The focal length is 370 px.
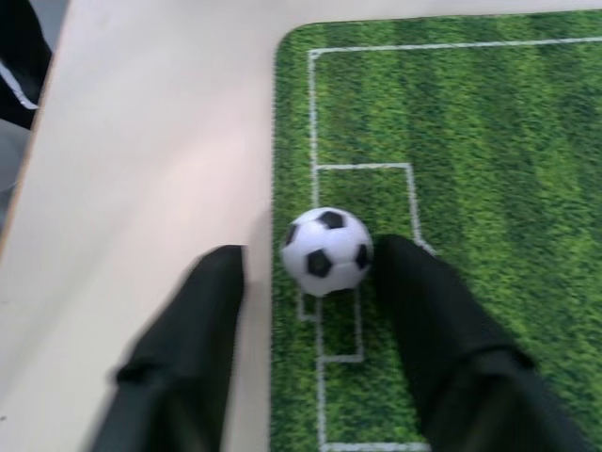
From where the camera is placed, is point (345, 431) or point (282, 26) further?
point (282, 26)

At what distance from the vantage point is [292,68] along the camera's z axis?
13.1 cm

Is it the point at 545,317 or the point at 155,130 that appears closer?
the point at 545,317

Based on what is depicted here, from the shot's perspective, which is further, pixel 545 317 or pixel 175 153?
pixel 175 153

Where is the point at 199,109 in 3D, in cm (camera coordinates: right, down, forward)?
(-3.4, -4.1, 12.9)

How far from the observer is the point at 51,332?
0.105m

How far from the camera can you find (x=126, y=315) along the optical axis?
10.6 centimetres

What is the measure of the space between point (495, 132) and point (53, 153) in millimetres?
149

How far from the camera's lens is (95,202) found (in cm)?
12.0

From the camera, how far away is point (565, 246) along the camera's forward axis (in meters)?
0.103

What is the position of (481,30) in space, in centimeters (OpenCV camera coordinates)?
(6.7, -7.0, 13.2)

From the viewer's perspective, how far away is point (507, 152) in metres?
0.116

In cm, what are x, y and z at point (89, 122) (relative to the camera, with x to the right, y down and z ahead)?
(-7.4, -3.7, 13.2)

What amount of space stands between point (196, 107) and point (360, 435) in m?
0.112

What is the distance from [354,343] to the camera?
95 millimetres

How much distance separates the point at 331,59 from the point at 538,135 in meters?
0.073

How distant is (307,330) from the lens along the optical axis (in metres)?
0.097

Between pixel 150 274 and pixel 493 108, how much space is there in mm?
121

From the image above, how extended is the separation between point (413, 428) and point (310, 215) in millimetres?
56

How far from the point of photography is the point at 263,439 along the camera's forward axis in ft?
0.290

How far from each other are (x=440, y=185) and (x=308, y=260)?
0.054 m
